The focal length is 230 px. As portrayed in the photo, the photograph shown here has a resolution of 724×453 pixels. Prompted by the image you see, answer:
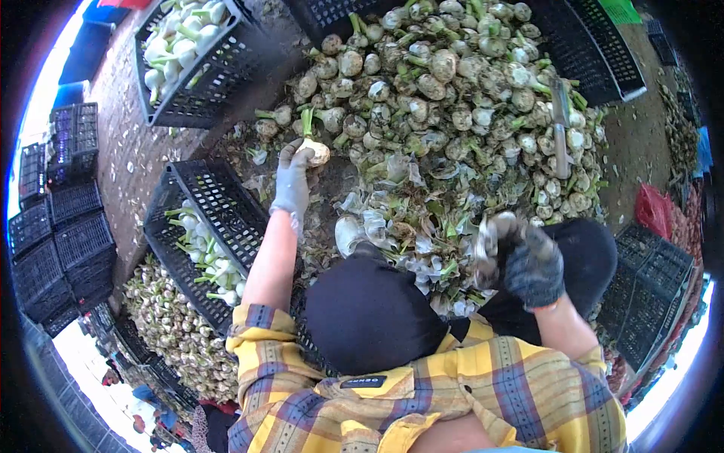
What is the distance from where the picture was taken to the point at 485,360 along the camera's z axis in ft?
0.686

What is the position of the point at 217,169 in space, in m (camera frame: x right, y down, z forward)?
(-0.450, -0.168, 0.595)

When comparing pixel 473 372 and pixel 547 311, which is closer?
pixel 473 372

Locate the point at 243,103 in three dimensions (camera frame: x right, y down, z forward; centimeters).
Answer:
(-33.0, -33.0, 51.3)

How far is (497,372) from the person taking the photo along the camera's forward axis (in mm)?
184

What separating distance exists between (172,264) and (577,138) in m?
1.157

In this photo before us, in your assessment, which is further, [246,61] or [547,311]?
[246,61]

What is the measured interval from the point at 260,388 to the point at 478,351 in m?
0.256

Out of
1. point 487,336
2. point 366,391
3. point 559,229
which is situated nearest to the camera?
point 366,391

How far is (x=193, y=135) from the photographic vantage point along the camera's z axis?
0.532 metres

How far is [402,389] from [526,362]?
0.140m

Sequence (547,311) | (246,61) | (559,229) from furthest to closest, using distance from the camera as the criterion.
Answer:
(246,61)
(559,229)
(547,311)

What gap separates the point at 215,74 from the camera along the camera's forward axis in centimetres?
34.1

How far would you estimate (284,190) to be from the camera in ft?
1.135

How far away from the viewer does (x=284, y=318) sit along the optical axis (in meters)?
0.284

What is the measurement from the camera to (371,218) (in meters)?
0.549

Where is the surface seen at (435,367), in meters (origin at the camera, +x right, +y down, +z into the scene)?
(0.082, 0.164, 0.222)

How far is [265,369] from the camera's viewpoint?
0.653 ft

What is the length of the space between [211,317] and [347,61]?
0.781m

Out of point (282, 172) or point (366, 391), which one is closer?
point (366, 391)

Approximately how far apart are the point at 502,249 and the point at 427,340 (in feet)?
0.496

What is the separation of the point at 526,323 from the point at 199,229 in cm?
83.9

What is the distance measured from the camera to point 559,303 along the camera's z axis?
20.7 centimetres
